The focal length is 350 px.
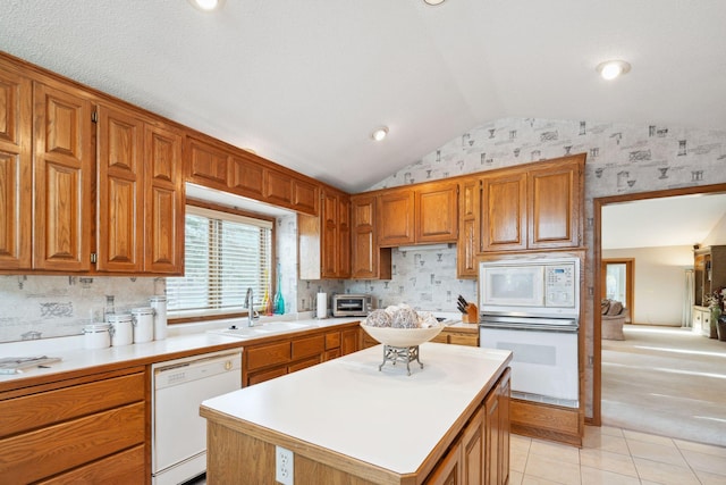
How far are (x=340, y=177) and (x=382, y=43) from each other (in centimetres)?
188

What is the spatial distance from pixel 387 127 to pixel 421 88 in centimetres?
54

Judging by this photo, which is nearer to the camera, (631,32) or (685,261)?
(631,32)

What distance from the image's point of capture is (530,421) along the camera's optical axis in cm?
295

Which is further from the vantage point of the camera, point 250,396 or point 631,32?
point 631,32

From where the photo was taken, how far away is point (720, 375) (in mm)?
4871

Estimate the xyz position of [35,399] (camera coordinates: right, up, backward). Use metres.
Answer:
(-1.46, -0.70, -1.58)

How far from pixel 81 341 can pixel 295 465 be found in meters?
2.06

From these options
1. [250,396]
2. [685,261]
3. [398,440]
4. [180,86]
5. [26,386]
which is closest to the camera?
[398,440]

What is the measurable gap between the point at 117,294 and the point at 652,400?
5229 mm

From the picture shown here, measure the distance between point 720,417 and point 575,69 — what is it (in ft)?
11.8

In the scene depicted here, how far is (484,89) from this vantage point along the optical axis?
312 centimetres

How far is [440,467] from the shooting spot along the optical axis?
0.98 m

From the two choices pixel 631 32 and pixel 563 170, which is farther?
pixel 563 170

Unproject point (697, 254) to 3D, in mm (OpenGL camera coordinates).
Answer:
(8736, -326, -9234)

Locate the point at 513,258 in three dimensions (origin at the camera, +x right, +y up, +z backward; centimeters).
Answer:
(135, -14, -317)

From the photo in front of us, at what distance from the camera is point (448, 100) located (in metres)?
3.23

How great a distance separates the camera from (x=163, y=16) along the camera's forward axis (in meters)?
1.81

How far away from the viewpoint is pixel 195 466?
222cm

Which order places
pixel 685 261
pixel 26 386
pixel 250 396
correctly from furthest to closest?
pixel 685 261 → pixel 26 386 → pixel 250 396

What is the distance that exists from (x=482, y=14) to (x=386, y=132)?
1.42m

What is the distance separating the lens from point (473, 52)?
253cm

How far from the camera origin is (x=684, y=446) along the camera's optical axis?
2820 millimetres
